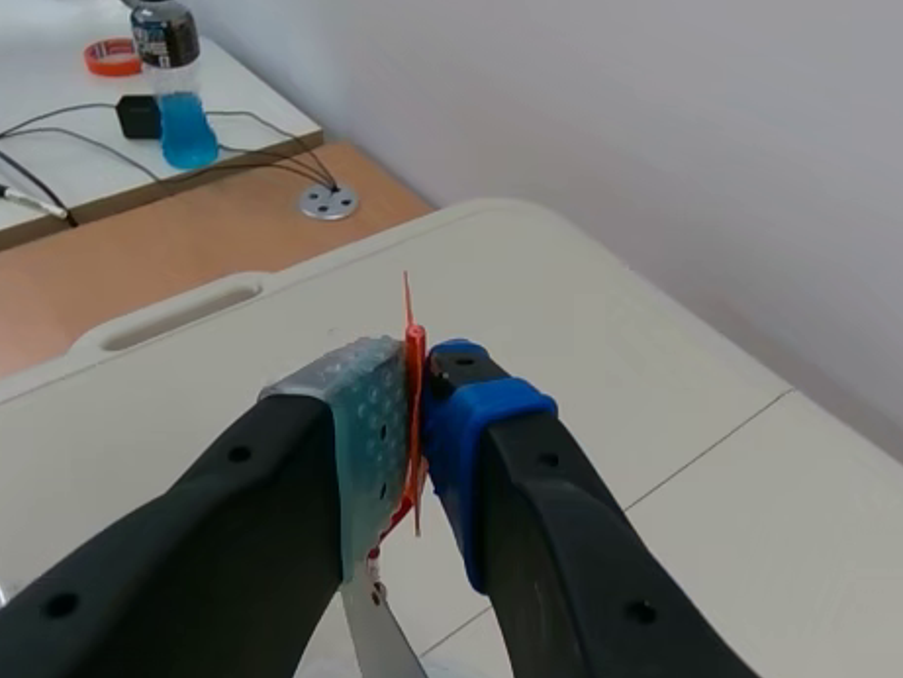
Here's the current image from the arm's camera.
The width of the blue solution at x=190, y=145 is 60 mm.
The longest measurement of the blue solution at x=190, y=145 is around 89 mm.
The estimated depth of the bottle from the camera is 841 mm.
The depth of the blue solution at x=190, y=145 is 960 mm.
